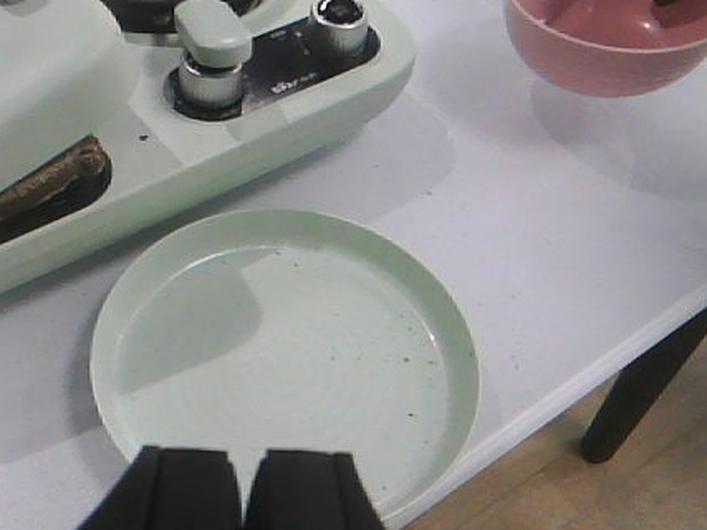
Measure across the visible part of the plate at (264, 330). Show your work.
Actual size ≈ 18.3 cm
Edge pixels: (100, 316), (477, 389)
Size in pixels = √((477 − 100)² + (389 − 316)²) = 384 px
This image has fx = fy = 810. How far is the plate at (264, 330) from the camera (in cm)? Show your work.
Distance = focal length × actual size / size in pixels = 810 × 18.3 / 384 = 38.6 cm
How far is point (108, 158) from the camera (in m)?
0.396
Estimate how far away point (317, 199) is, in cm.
47.3
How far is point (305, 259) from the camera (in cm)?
43.9
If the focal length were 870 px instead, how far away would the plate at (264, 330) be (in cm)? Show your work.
Distance = focal length × actual size / size in pixels = 870 × 18.3 / 384 = 41.5 cm
